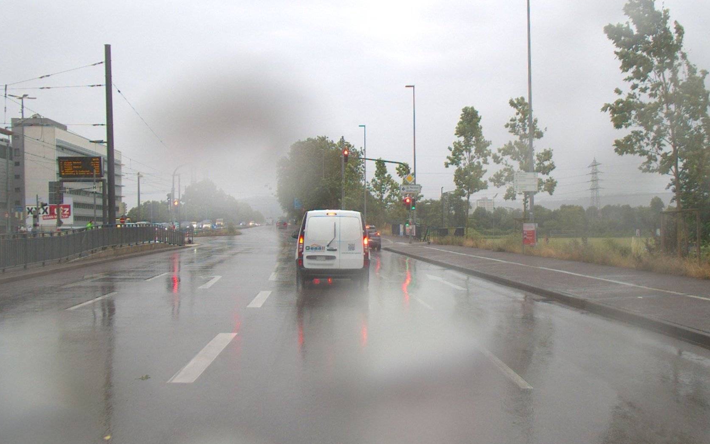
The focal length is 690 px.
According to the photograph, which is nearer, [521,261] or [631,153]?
[631,153]

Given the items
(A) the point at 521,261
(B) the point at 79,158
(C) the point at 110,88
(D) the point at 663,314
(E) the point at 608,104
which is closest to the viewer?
(D) the point at 663,314

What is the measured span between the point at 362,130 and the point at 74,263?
30.5 m

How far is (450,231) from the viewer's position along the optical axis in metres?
50.6

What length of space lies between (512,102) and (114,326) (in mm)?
27517

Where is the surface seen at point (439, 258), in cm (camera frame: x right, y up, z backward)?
(347, -142, -2793)

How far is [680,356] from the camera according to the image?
7.96 m

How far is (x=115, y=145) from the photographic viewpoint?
3045cm

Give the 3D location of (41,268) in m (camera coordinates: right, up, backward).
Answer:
(-8.89, -1.26, -19.71)

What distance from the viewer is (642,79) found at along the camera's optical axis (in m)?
19.9

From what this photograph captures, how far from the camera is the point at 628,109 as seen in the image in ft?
63.2

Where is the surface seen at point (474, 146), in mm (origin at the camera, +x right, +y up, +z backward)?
(7765, 4698, -44548)

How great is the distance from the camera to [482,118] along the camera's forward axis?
45061 mm

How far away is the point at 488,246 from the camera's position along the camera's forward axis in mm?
34317

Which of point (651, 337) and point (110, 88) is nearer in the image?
point (651, 337)

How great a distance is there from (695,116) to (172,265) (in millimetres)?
31563

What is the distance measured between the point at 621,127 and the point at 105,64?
21797 millimetres

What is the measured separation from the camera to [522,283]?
16679 millimetres

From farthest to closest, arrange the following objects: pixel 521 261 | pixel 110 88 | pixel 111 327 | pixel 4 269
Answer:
pixel 110 88 > pixel 521 261 > pixel 4 269 > pixel 111 327

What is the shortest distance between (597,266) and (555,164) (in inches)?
555

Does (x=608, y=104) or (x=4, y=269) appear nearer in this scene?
(x=4, y=269)

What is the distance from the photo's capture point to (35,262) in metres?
20.0

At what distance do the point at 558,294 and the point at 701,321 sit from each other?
4715 mm
